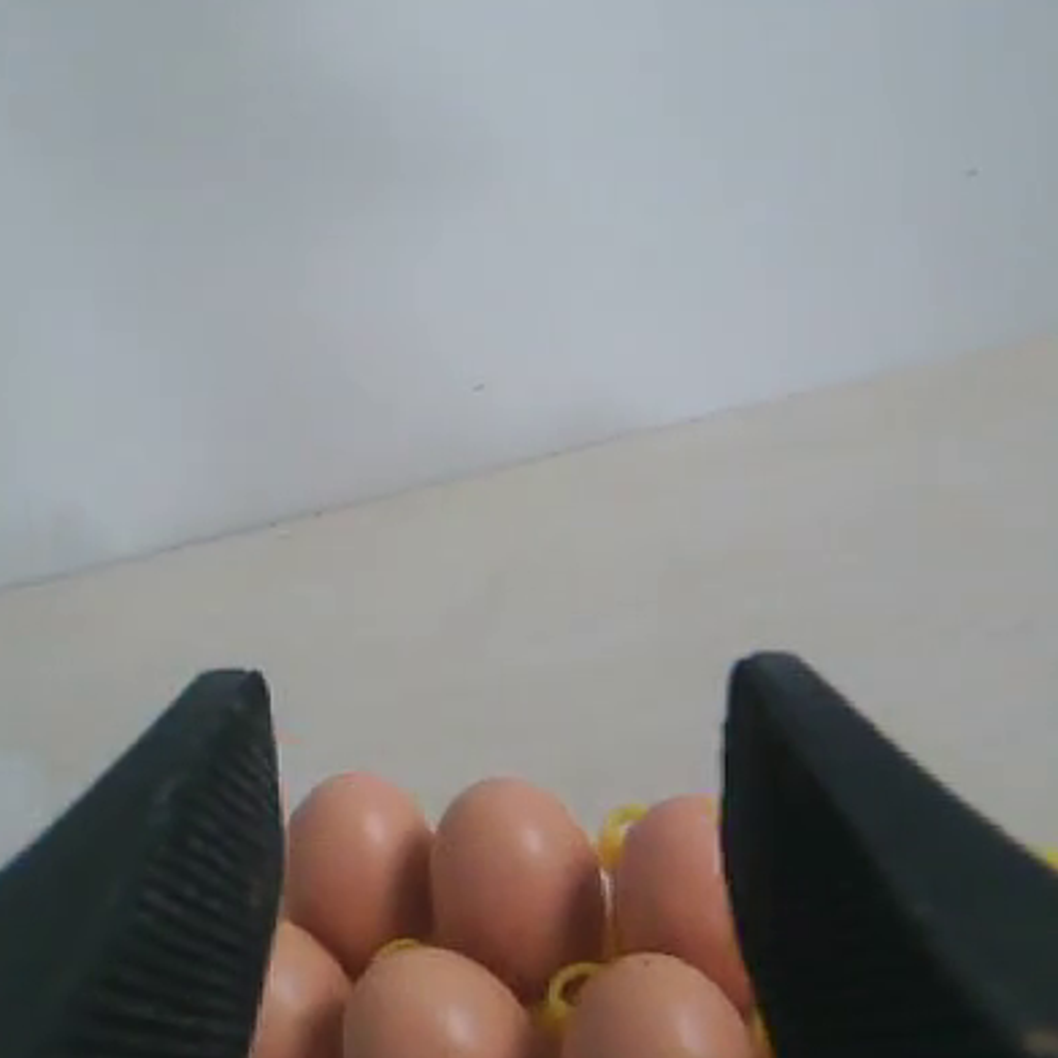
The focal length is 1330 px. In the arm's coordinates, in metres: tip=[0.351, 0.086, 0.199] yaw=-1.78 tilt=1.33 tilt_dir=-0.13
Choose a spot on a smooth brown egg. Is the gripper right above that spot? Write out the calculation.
Smooth brown egg: pixel (434, 1024)
Where the gripper would land: below the picture
Offset right in the picture ≈ -0.058 m
Offset up in the picture ≈ 0.077 m
Picture right, in the arm's axes = (cos(yaw), sin(yaw)) = (cos(-1.78), sin(-1.78)) = (-0.208, -0.978)
Picture up, in the arm's axes = (-sin(yaw), cos(yaw)) = (0.978, -0.208)
Move = offset right × picture right + offset up × picture up = -0.058 × (-0.208, -0.978) + 0.077 × (0.978, -0.208) = (0.087, 0.041) m
New position = tip + move = (0.351, 0.086) + (0.087, 0.041) = (0.438, 0.127) m
Distance to move = √(0.087² + 0.041²) = 0.096 m
Lined up (within 0.02 m)? 0.096 ≥ 0.02, so no
